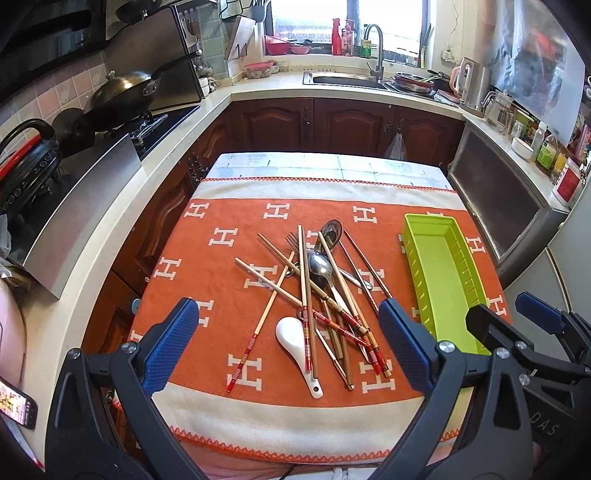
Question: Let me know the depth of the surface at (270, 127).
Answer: Close to 93.2 cm.

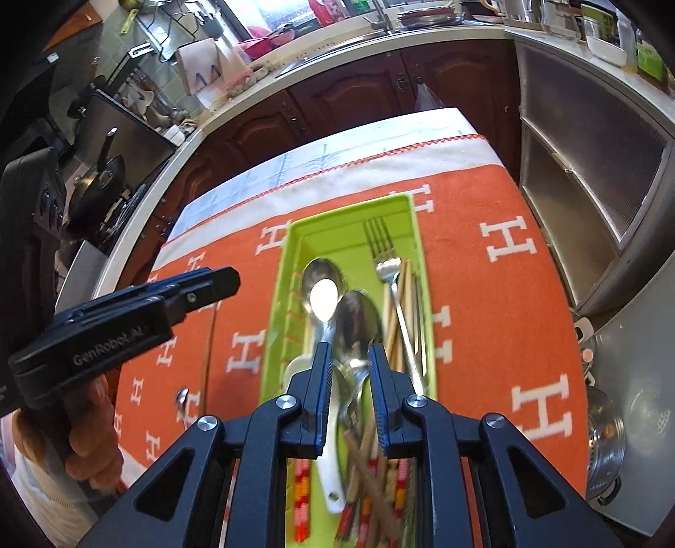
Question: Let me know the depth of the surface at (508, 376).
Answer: Close to 14.9 cm.

